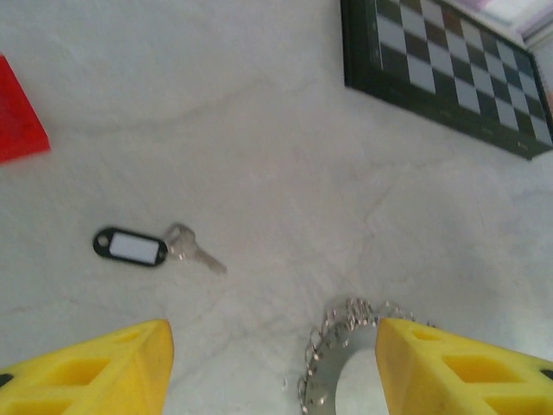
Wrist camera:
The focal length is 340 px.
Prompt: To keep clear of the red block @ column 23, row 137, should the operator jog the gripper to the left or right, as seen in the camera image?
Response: right

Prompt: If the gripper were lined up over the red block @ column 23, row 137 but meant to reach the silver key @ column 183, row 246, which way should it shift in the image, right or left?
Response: right

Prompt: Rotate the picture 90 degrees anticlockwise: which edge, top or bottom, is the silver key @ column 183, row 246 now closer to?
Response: bottom

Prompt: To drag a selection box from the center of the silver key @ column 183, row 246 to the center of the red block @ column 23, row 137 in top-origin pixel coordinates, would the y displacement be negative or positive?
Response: negative

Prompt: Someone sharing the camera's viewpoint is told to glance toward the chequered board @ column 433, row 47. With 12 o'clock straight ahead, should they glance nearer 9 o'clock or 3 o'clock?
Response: 3 o'clock

